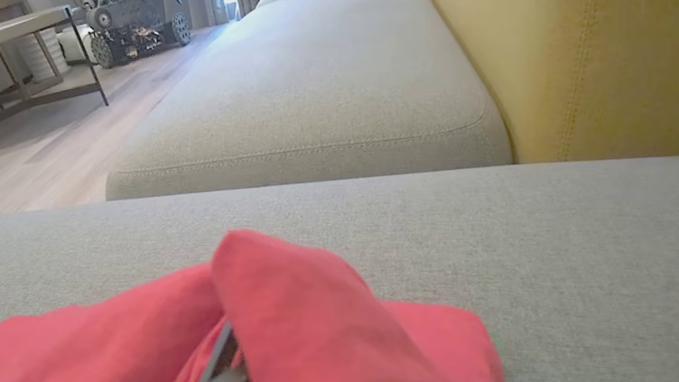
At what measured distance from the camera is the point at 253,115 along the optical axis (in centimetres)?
64.8

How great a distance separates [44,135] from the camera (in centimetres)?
201.4

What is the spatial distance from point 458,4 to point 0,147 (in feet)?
6.923

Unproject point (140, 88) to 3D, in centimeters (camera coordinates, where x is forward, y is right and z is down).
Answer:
(246.7, -110.8, -58.1)

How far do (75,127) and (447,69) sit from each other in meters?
1.929

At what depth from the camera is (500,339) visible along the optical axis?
22.5cm

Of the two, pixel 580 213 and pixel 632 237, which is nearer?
pixel 632 237

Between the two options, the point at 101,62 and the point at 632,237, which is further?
the point at 101,62

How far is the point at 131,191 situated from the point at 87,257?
293mm

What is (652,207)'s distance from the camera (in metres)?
0.322

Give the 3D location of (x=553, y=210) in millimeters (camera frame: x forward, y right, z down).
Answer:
(326, 142, 15)

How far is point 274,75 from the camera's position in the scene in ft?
2.528

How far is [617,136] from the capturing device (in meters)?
0.514

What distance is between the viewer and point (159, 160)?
616mm

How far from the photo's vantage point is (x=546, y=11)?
52.5 cm

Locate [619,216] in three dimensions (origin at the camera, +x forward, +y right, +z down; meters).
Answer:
(0.314, 0.176, 0.018)

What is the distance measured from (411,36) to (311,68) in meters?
0.215

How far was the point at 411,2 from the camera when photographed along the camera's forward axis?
1167 millimetres

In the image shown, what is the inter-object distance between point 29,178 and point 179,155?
136.3 cm

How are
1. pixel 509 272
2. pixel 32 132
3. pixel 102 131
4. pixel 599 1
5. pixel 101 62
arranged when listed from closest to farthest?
pixel 509 272
pixel 599 1
pixel 102 131
pixel 32 132
pixel 101 62

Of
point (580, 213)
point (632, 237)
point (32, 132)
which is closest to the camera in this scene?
point (632, 237)

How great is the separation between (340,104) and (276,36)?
18.79 inches
